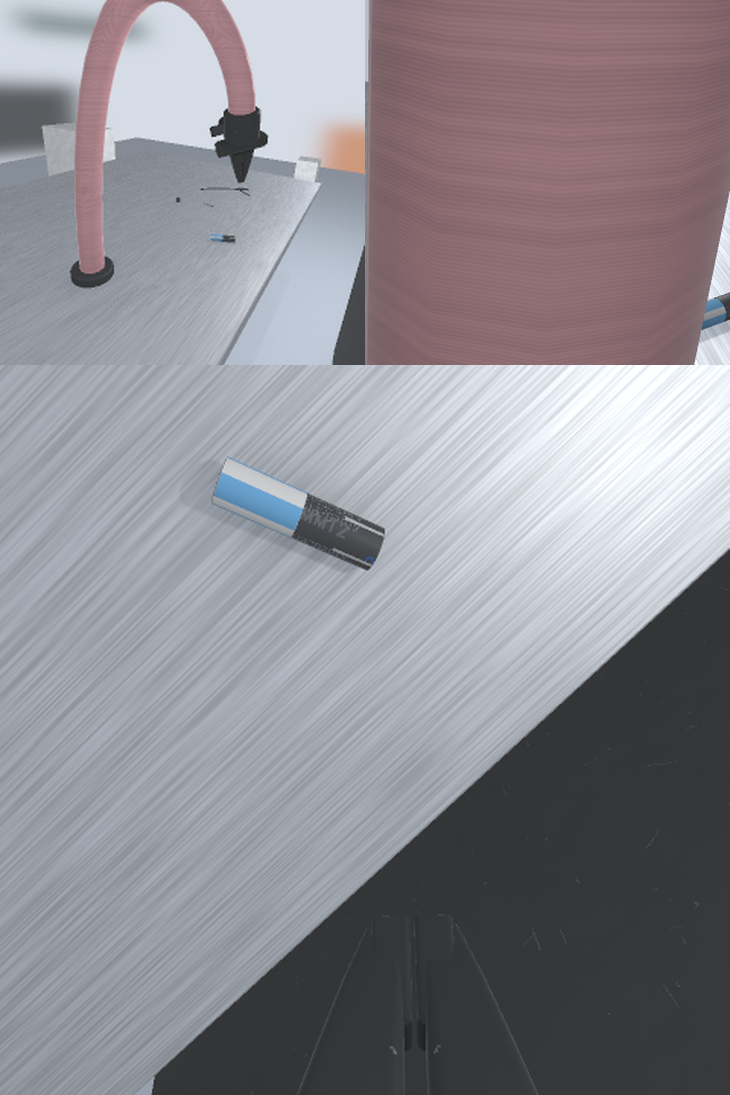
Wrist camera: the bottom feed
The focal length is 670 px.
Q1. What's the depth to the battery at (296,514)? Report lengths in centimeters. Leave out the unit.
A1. 25.5

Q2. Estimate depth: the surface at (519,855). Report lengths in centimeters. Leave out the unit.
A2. 61.1

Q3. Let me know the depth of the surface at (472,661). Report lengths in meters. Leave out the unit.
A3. 0.305

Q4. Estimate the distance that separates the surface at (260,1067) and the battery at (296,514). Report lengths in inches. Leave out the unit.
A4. 23.7

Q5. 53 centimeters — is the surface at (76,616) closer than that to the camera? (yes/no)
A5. yes

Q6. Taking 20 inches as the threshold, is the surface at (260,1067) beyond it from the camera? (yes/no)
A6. yes

